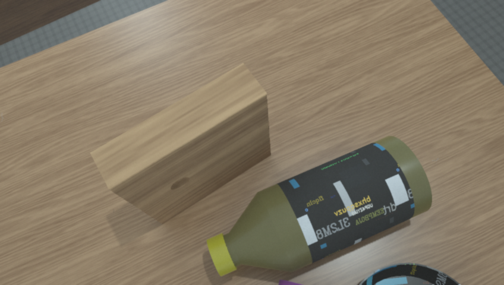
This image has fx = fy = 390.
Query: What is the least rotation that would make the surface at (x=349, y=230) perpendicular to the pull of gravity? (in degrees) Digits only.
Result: 48
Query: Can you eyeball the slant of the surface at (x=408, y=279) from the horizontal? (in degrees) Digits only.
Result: 2
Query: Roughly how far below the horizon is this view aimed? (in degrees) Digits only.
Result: 67
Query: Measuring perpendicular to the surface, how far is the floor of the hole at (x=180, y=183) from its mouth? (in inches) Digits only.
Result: 0.2
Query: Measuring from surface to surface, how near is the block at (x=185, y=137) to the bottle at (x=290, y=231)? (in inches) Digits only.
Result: 1.3
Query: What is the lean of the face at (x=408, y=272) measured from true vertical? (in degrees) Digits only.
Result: 31
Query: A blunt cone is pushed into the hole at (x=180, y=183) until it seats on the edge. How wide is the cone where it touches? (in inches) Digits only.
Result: 0.6
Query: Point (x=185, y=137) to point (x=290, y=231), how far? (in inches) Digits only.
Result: 3.9
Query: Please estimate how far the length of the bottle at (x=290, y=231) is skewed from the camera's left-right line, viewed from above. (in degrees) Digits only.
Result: 23
